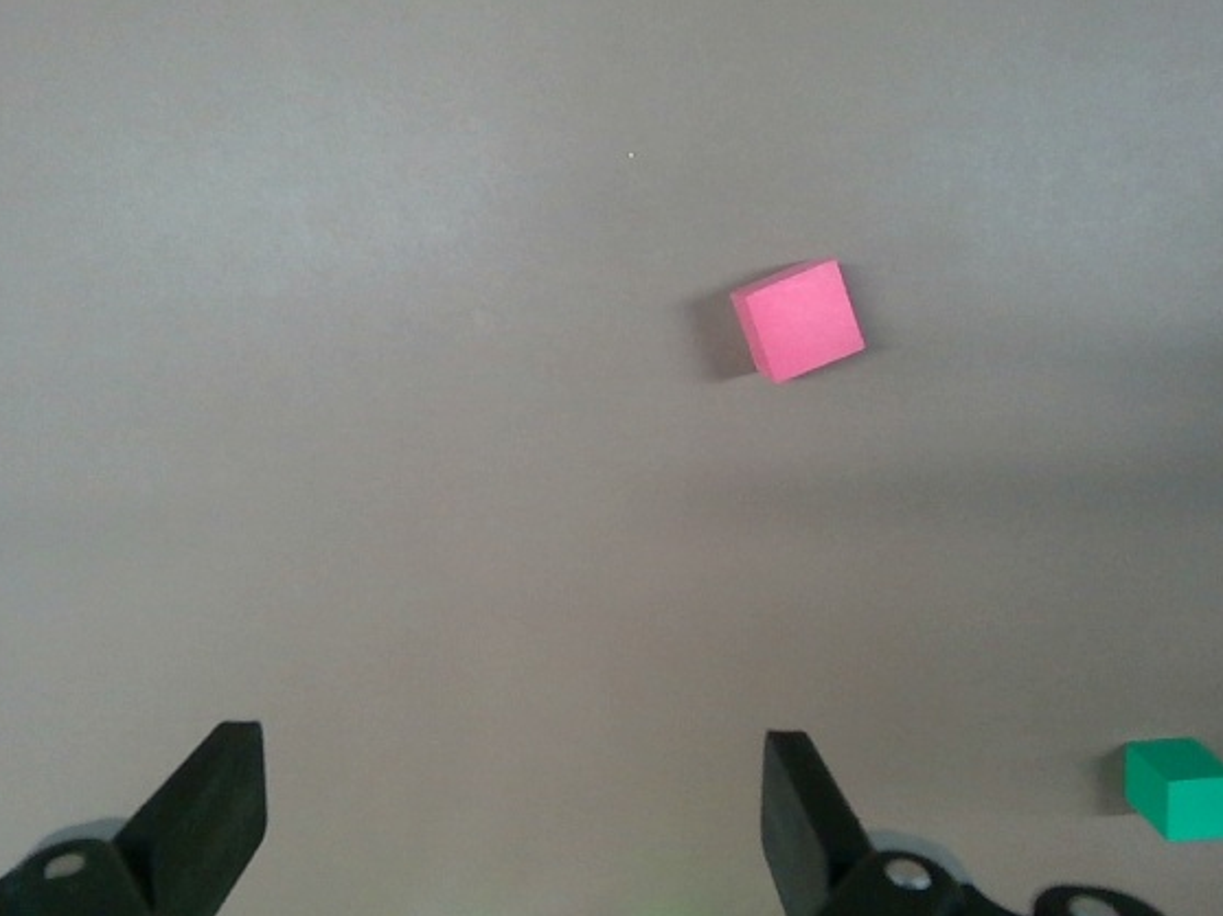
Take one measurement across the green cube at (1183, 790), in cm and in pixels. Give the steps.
Real size ≈ 7.2 cm
Opposite edges: (1183, 739), (1183, 840)
Apparent size = 840 - 739 = 101 px
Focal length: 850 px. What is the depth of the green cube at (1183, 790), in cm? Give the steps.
Distance = focal length * real size / apparent size = 850 * 7.2 / 101 = 60.6 cm
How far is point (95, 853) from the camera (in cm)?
10.7
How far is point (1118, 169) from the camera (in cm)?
55.3
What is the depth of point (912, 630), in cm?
62.9
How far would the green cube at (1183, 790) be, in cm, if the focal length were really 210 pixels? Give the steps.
Distance = focal length * real size / apparent size = 210 * 7.2 / 101 = 15.0 cm
